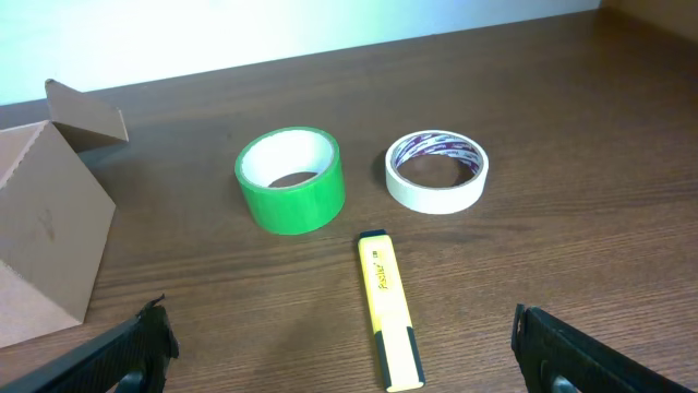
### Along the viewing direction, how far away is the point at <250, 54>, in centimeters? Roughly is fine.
57 centimeters

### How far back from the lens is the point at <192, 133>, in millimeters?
437 millimeters

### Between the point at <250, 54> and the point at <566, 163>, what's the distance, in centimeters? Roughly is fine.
48 centimeters

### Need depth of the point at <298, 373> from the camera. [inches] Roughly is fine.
9 inches

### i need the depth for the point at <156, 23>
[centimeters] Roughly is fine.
52 centimeters

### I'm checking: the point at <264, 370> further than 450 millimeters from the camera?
no

